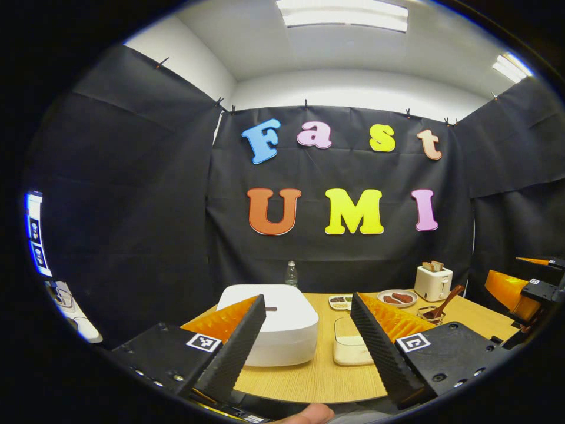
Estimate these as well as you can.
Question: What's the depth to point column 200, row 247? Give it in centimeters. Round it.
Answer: 98 centimeters

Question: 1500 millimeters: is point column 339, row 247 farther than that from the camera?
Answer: no

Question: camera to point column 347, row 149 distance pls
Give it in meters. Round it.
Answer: 1.03 meters

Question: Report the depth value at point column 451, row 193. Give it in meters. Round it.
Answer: 0.83 meters

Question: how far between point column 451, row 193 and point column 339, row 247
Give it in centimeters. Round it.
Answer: 85 centimeters

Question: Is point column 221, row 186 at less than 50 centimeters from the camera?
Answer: no

